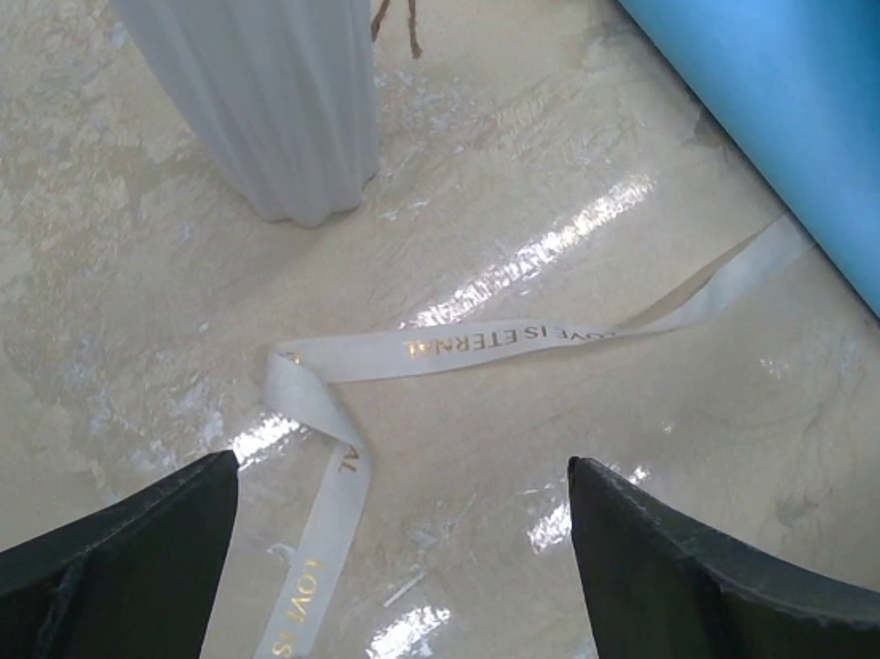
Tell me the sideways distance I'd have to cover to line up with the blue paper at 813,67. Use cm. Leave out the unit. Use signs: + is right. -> 20.0
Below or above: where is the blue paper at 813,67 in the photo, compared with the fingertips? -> above
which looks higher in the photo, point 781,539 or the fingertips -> the fingertips
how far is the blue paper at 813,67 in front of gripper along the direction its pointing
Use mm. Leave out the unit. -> 236
